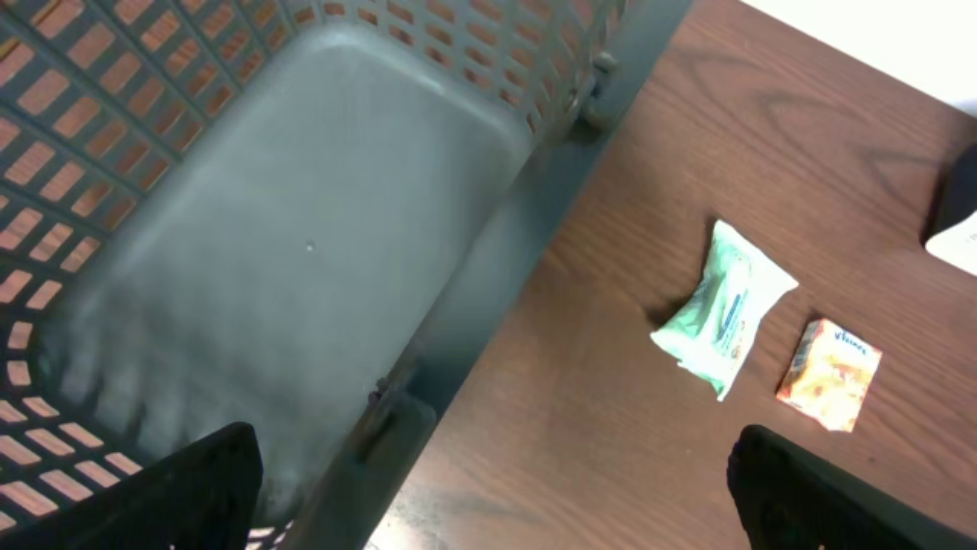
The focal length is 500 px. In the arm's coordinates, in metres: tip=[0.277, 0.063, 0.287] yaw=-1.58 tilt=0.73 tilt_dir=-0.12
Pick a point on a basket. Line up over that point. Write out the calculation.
Basket: pixel (238, 312)
Going straight down, the gripper lands at: (449, 422)
Gap right in the picture ≈ -0.159 m
Gap up in the picture ≈ 0.078 m
Picture right, in the arm's axes = (cos(yaw), sin(yaw)) = (cos(-1.58), sin(-1.58)) = (-0.009, -1.000)
Picture up, in the arm's axes = (-sin(yaw), cos(yaw)) = (1.000, -0.009)
Move = gap right * picture right + gap up * picture up = -0.159 * (-0.009, -1.000) + 0.078 * (1.000, -0.009) = (0.079, 0.158) m
New position = tip + move = (0.277, 0.063) + (0.079, 0.158) = (0.356, 0.221) m
Length of the move = sqrt(0.079^2 + 0.158^2) = 0.177 m
Lined up already (within 0.02 m)? 0.177 >= 0.02, so no
